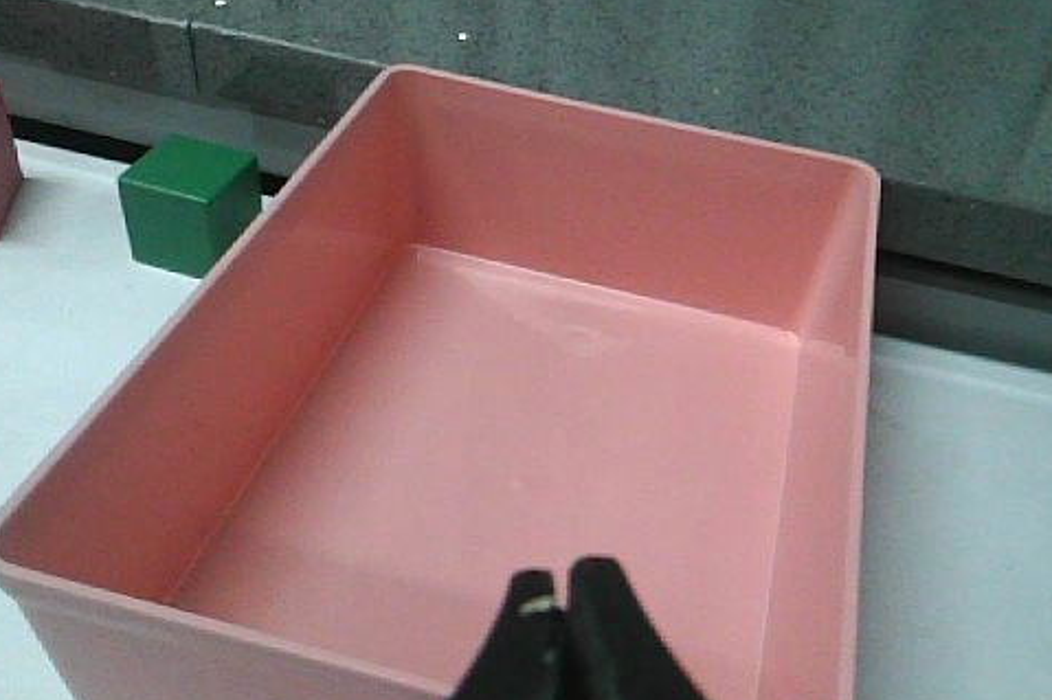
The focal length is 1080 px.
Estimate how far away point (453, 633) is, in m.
0.404
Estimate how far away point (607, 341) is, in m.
0.542
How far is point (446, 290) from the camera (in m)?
0.557
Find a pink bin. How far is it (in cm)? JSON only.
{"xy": [526, 332], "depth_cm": 53.9}
